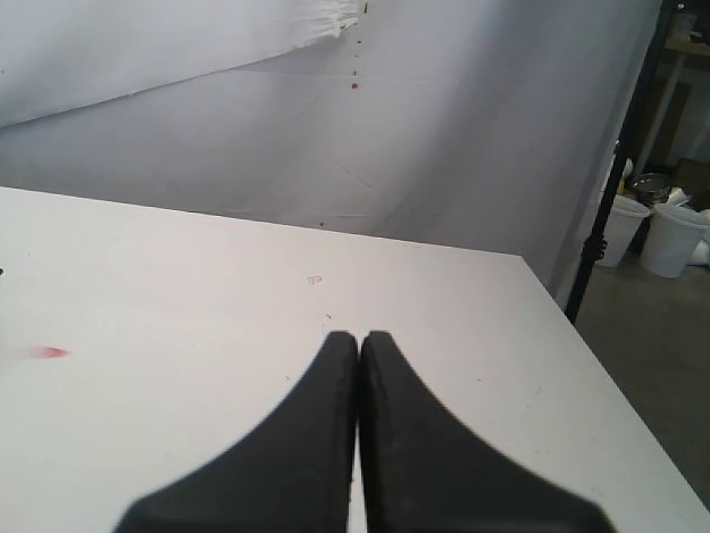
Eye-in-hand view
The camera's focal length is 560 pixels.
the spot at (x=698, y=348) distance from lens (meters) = 1.962
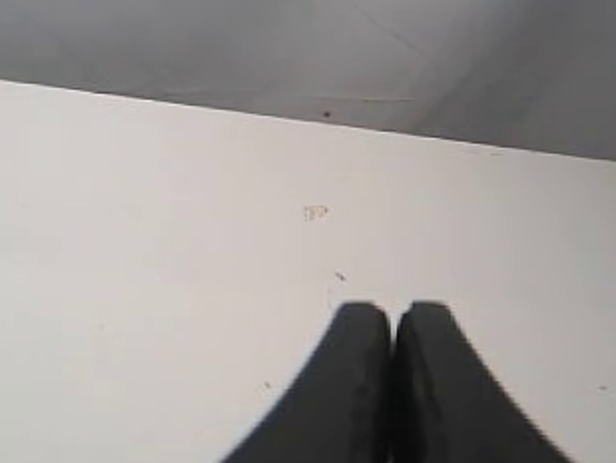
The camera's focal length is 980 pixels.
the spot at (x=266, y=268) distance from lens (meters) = 0.533
